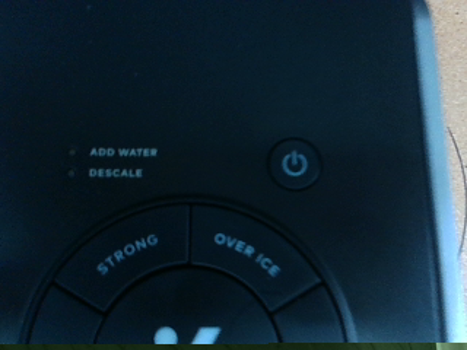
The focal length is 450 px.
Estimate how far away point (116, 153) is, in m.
0.101
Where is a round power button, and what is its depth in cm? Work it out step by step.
Location: (294, 159)
Edges: (270, 164), (320, 164)
Span in the image = 320 - 270 = 50 px
Real span ~ 1.1 cm
Distance = focal length * real span / span in the image = 450 * 1.1 / 50 = 9.9 cm
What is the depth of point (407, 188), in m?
0.103
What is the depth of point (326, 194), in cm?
10.1
